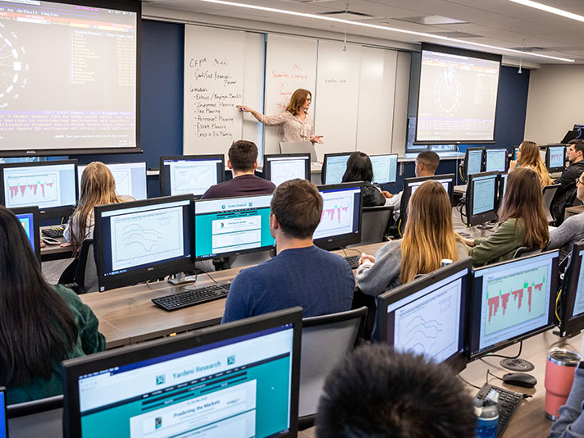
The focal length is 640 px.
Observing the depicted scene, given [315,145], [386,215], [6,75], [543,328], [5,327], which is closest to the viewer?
[5,327]

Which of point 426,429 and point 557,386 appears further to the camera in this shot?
point 557,386

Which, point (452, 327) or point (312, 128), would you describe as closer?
point (452, 327)

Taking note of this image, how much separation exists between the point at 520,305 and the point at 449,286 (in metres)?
0.48

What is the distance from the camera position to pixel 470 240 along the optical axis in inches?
187

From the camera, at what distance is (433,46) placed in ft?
33.5

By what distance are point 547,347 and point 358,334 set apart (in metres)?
1.02

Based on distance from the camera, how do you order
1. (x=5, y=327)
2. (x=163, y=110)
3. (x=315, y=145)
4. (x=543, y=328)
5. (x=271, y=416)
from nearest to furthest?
(x=271, y=416) < (x=5, y=327) < (x=543, y=328) < (x=163, y=110) < (x=315, y=145)

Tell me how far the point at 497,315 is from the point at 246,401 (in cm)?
110

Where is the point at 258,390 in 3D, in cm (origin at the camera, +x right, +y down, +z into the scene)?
(-7, 38, 145)

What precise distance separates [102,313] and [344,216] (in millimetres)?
1729

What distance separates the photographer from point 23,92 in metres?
6.48

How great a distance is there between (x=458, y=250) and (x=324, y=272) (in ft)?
3.56

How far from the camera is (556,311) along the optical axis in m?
2.59

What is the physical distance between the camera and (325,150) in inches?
379

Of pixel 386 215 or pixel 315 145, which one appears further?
pixel 315 145

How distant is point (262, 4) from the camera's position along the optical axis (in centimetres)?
673

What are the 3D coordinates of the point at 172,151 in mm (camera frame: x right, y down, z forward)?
(-1474, -841, 8105)

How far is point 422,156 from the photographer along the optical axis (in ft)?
19.4

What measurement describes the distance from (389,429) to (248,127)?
7.97 metres

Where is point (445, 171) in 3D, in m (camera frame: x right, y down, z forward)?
(2.79, -0.87, 11.54)

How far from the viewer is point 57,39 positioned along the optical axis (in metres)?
6.55

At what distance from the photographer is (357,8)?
6574mm
